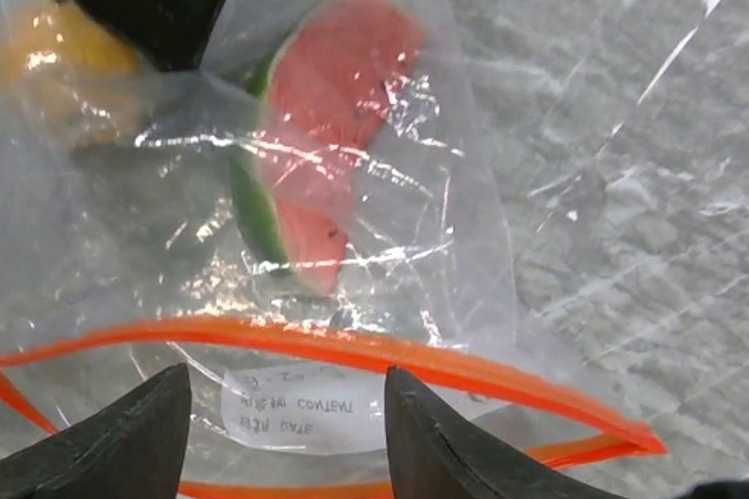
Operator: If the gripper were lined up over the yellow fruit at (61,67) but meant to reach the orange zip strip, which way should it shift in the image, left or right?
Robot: Right.
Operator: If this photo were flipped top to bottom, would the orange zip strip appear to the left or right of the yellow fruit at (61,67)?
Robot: Right.
